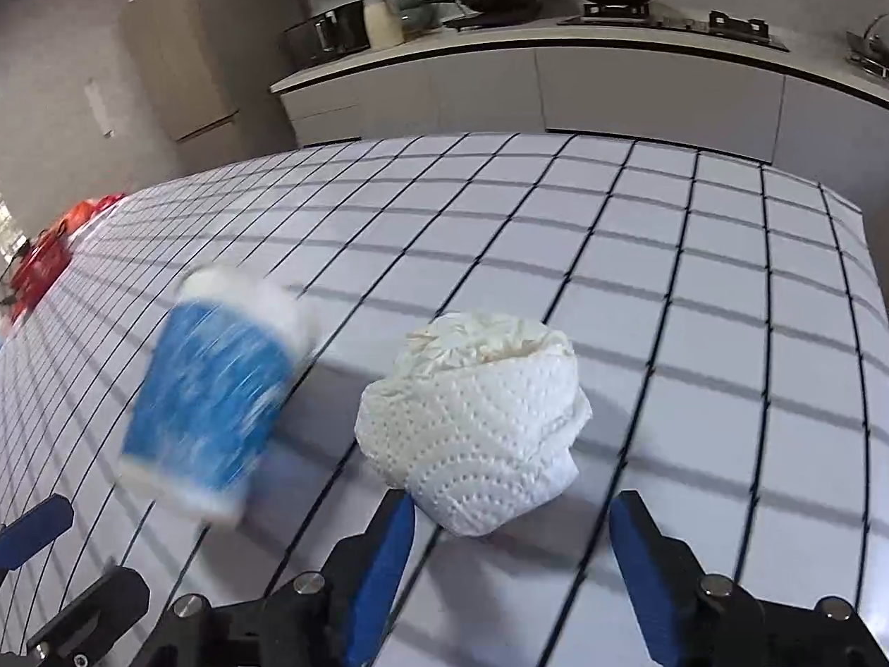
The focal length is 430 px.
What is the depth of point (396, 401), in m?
0.11
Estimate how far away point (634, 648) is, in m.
0.10
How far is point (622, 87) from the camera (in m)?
1.05
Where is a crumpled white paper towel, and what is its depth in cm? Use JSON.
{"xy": [472, 412], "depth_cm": 10.6}
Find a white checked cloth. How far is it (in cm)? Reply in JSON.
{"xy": [717, 295], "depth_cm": 16.9}
